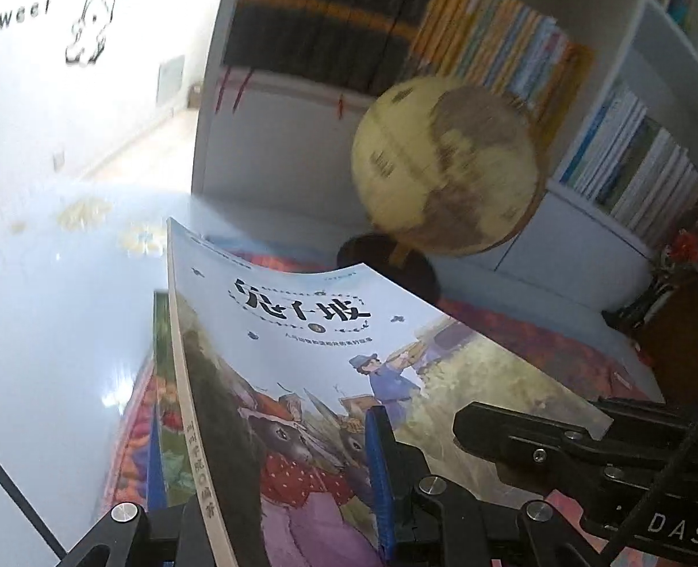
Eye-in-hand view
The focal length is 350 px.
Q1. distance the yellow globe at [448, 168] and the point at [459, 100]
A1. About 6.4cm.

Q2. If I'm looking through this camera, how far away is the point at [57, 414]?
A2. About 18.9cm.

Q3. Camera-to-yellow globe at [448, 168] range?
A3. About 26.3cm.

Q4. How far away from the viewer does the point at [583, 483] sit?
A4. About 7.0cm.

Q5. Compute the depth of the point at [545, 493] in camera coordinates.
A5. About 9.2cm.

